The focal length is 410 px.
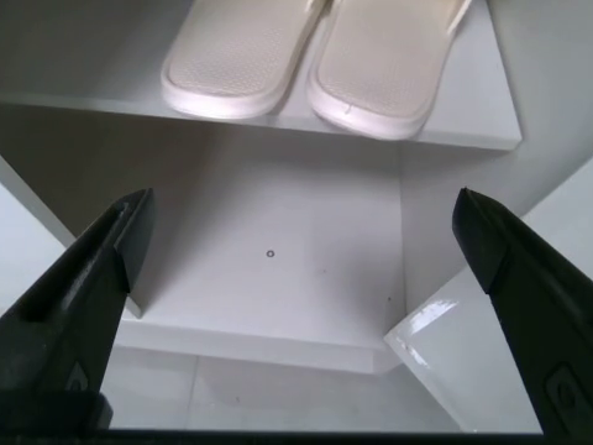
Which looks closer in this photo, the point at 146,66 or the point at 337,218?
the point at 146,66

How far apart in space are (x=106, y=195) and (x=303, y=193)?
243 mm

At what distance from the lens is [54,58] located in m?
0.268

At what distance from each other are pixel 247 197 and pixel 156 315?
169mm

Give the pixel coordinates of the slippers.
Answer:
(378, 62)

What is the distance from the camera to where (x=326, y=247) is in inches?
17.83

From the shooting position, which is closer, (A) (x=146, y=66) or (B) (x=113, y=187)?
(A) (x=146, y=66)

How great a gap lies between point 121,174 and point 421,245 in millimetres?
364

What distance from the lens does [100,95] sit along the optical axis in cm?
25.6

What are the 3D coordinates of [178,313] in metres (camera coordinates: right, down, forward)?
(-0.124, 0.096, 0.420)

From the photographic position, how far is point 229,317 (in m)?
0.417

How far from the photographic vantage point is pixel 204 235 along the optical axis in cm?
46.2

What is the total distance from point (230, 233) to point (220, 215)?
26 millimetres

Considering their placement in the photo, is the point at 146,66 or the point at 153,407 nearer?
the point at 146,66

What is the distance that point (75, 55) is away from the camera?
0.886 feet

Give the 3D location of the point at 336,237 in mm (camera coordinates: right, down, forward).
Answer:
(45, 17, 459)

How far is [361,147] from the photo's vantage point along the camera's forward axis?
1.681ft

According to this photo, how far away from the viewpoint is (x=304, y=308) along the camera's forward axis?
0.421m
